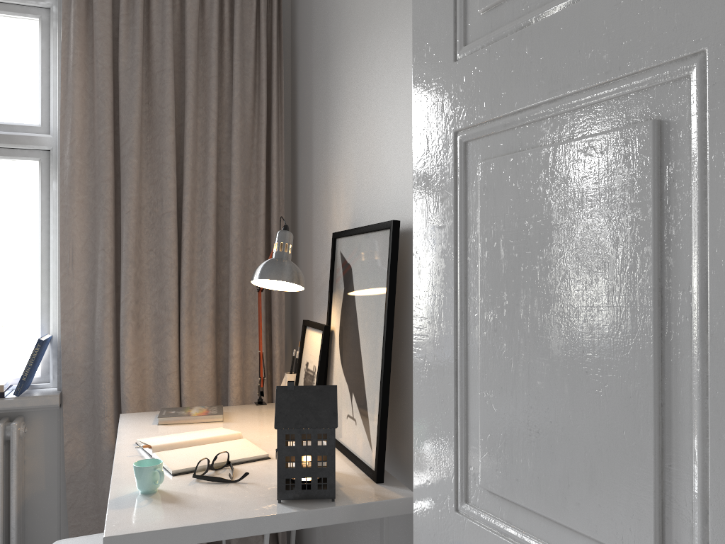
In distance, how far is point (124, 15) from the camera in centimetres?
236

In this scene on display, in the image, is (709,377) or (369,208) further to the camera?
(369,208)

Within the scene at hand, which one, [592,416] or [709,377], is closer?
[709,377]

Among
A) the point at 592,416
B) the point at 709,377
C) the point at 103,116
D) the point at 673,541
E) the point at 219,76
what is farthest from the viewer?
the point at 219,76

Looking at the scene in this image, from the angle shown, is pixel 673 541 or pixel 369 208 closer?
pixel 673 541

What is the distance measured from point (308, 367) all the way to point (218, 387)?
2.14ft

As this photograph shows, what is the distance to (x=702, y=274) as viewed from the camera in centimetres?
64

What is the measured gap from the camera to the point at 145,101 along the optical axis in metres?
2.42

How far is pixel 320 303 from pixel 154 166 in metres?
0.84

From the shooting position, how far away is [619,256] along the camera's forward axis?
73 centimetres

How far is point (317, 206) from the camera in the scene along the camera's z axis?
230 cm

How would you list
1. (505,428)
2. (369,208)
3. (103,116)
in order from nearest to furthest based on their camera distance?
(505,428), (369,208), (103,116)

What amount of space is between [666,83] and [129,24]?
2.20 m

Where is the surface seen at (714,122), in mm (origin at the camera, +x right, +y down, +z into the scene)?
(351, -147, 627)

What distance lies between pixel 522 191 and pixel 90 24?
211 centimetres

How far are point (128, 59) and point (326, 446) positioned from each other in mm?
1744

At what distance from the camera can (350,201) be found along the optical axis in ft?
6.35

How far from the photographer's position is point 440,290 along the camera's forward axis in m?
1.04

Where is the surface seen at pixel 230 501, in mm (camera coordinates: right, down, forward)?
(-282, 496, 1343)

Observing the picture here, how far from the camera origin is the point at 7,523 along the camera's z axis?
2.29 meters

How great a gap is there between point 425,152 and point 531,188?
0.27 m

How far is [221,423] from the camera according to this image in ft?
6.73

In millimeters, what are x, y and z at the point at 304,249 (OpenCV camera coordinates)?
(-227, -79, 2474)
